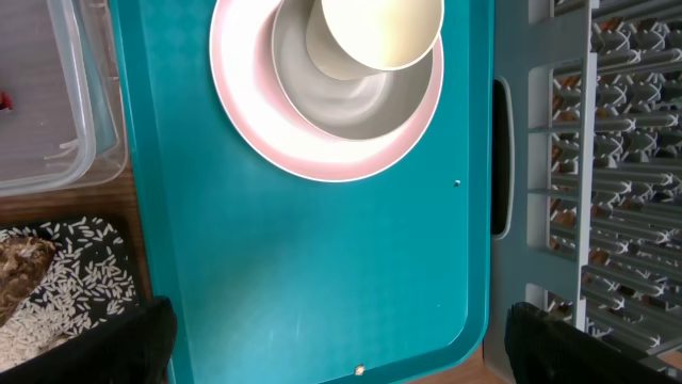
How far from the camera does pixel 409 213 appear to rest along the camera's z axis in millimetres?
326

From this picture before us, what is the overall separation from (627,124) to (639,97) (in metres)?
0.140

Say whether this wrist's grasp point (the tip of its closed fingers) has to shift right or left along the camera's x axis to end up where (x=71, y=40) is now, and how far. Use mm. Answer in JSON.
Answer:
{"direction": "left", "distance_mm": 114}

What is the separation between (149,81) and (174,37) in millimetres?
36

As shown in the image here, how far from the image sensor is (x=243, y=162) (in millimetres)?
272

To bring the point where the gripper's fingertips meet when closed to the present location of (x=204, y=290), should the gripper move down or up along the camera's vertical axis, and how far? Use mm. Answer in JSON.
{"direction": "down", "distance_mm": 45}

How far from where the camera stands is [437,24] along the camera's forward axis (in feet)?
0.677

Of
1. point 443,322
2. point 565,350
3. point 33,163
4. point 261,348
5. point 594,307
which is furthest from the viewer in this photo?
point 594,307

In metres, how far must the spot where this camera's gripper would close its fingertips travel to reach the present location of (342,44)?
0.148

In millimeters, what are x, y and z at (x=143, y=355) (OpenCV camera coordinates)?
(-47, 38, 81)

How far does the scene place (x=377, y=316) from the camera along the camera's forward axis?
33.1 centimetres

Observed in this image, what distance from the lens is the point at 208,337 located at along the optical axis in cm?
28.2

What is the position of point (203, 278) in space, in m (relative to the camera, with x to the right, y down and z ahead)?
(-0.110, 0.069, 0.275)

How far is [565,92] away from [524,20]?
4.06 inches

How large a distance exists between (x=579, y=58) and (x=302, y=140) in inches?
8.31

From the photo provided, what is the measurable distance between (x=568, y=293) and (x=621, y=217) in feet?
0.580

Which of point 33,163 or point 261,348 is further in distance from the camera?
point 261,348

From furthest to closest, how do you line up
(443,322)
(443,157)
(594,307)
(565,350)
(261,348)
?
1. (594,307)
2. (443,322)
3. (443,157)
4. (261,348)
5. (565,350)

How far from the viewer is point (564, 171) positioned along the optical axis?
0.280m

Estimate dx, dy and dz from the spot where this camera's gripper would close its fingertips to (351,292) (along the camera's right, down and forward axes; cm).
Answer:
(0.9, 5.8, 22.3)

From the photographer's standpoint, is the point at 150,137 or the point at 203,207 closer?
the point at 150,137

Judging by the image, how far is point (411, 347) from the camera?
34.9 centimetres

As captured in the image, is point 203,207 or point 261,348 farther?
point 261,348

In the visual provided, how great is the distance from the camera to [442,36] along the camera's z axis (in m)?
0.310

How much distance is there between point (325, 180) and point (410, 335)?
0.188 metres

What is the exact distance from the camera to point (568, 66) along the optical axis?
25.6cm

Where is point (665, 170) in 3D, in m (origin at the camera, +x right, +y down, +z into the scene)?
(0.356, -0.025, 0.377)
